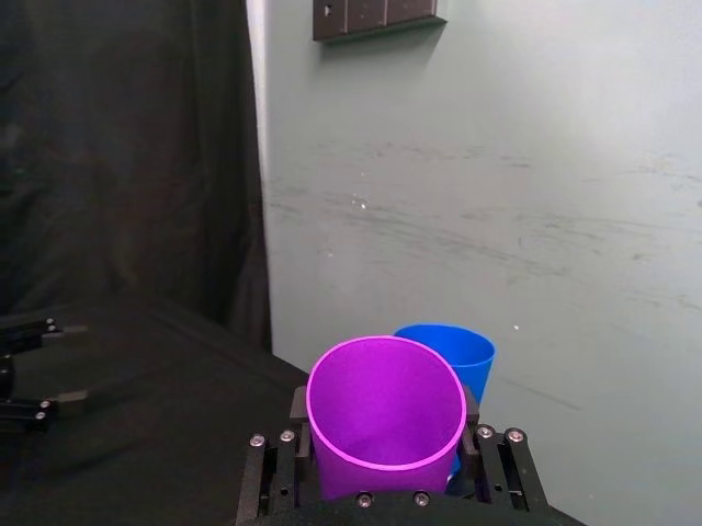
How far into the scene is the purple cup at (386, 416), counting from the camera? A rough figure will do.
Looking through the camera, the purple cup at (386, 416) is about 0.17 meters away.
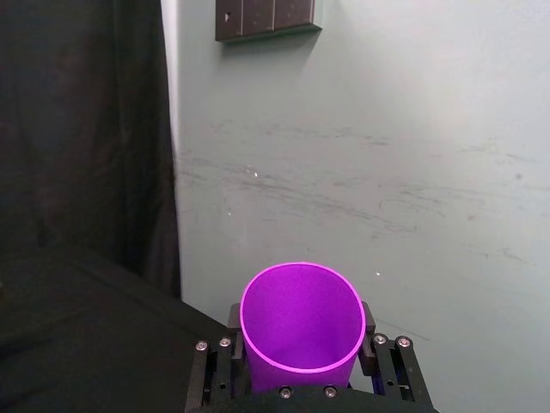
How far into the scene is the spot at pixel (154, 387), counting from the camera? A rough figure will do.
Looking through the camera, the spot at pixel (154, 387) is about 0.38 meters away.
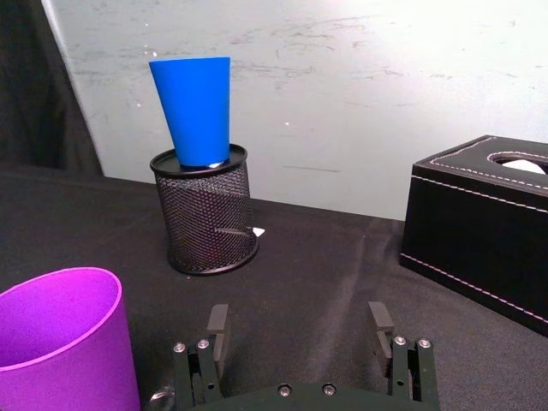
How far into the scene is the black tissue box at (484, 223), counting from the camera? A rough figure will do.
Looking through the camera, the black tissue box at (484, 223) is about 0.23 meters away.
